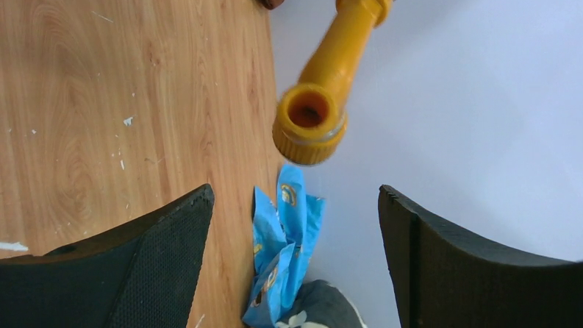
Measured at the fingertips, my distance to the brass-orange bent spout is 5 centimetres.
